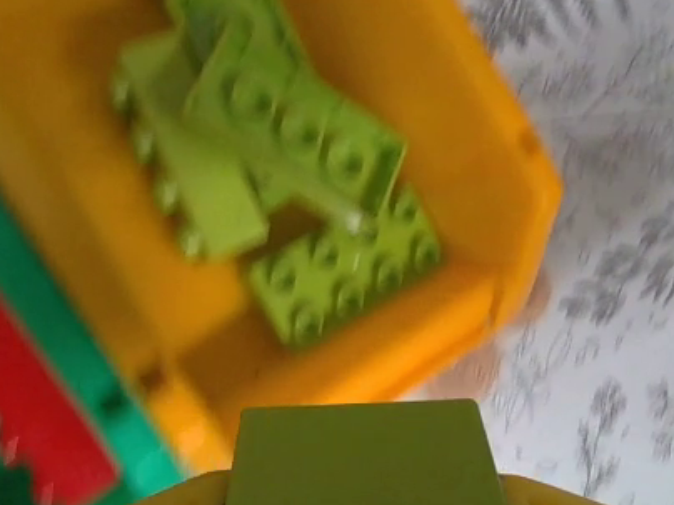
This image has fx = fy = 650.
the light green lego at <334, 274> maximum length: 63 mm
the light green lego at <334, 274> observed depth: 210 mm
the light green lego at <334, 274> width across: 29 mm
